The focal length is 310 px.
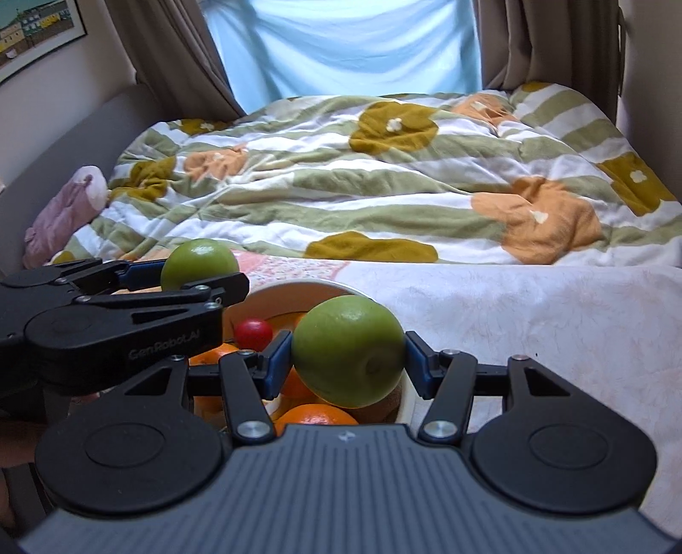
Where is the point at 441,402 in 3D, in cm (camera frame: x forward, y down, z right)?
(6.8, 3.3, 2.3)

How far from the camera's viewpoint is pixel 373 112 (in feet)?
2.90

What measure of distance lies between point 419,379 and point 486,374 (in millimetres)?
24

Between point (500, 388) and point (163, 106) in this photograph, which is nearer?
point (500, 388)

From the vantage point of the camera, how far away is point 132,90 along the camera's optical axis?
1.08 m

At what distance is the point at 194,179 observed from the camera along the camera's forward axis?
901mm

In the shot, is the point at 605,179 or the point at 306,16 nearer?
the point at 605,179

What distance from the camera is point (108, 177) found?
0.97 m

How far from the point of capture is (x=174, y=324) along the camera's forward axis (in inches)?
4.29

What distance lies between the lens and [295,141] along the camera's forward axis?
92.8 centimetres

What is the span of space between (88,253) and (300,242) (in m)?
0.66

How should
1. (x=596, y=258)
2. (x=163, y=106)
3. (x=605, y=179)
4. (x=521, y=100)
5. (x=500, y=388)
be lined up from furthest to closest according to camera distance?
(x=163, y=106) → (x=521, y=100) → (x=605, y=179) → (x=596, y=258) → (x=500, y=388)

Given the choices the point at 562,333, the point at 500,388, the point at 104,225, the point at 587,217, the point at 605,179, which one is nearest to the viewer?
the point at 500,388

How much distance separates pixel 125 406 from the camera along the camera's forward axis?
0.180ft

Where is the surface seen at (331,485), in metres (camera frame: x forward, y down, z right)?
(0.043, 0.037, -0.002)

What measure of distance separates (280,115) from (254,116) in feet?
0.59

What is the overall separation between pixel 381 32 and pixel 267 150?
74.9cm

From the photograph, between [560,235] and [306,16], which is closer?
[560,235]

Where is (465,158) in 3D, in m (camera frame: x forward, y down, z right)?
(0.668, -0.238, 0.278)

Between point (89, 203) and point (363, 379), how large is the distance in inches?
41.45

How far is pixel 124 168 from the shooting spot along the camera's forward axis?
965mm

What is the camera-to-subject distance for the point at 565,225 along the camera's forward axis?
0.50 meters

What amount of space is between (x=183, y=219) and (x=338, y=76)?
926mm
